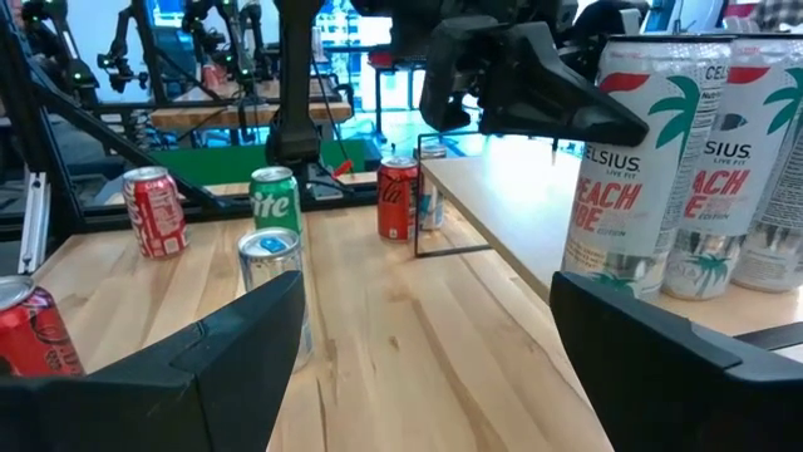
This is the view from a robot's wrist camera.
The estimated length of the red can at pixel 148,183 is 13 cm.
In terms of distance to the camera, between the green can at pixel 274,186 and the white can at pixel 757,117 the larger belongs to the green can.
